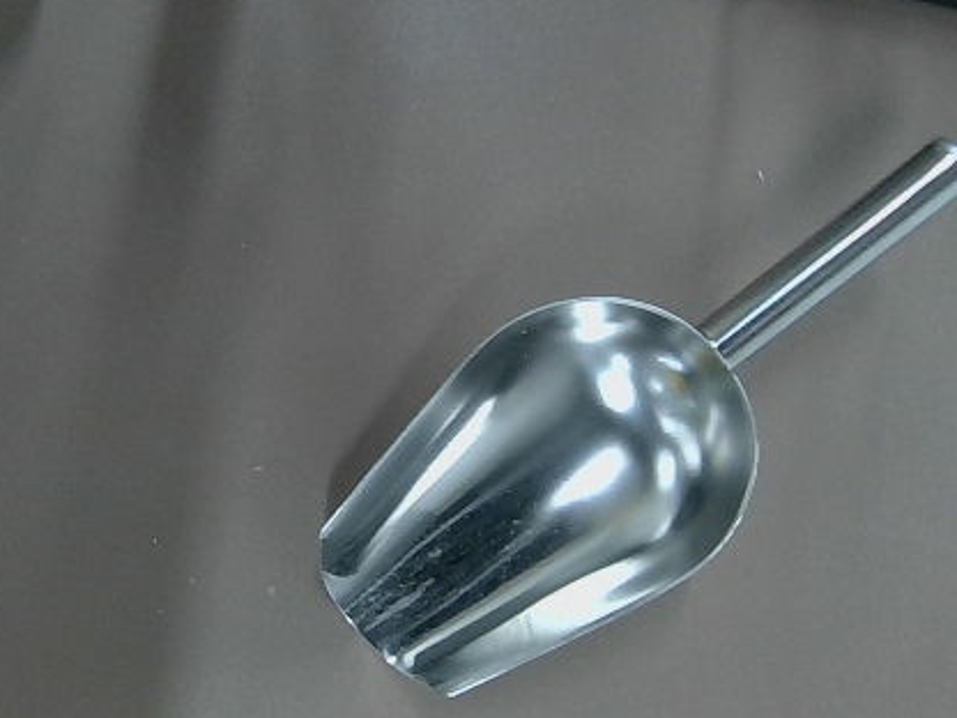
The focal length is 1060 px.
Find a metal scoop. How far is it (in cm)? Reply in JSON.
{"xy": [555, 489], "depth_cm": 34.4}
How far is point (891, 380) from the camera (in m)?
0.371
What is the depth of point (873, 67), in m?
0.374
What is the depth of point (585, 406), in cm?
34.2
